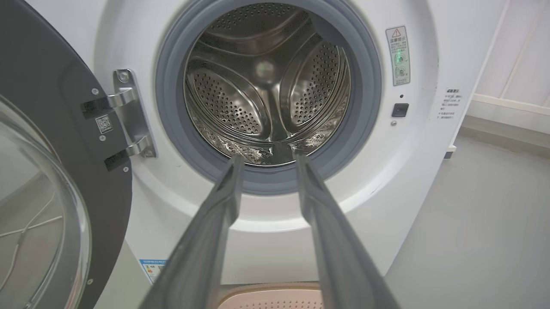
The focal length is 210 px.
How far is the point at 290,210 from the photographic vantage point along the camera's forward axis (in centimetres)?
43.2

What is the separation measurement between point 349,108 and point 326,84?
361 millimetres

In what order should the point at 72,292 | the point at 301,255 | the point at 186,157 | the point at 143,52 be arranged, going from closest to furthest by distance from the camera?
the point at 72,292 → the point at 143,52 → the point at 186,157 → the point at 301,255

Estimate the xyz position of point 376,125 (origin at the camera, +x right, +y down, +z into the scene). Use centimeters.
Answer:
(17.1, -3.8, 34.9)

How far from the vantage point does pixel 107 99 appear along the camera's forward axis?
265mm

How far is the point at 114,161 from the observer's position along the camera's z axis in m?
0.286

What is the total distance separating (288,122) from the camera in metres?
0.755

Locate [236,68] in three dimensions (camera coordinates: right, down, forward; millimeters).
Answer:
(-116, -249, 652)

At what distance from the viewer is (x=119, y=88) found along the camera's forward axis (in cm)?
29.5

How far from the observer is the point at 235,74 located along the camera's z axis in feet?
2.165

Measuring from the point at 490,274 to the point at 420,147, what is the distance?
21.94 inches

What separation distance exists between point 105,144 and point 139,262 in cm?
35.4

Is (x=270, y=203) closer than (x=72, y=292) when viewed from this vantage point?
No

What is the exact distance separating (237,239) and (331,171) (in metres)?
0.241

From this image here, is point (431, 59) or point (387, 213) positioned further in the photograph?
point (387, 213)

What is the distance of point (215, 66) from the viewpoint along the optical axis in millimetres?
653

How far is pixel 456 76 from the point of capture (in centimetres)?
29.1

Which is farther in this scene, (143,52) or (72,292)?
(143,52)

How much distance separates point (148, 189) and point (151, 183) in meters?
0.011

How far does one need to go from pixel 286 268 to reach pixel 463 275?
20.10 inches

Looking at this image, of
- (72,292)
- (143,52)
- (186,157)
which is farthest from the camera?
(186,157)

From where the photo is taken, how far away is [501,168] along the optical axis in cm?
100.2

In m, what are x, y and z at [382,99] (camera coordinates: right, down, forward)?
(0.170, -0.078, 0.328)
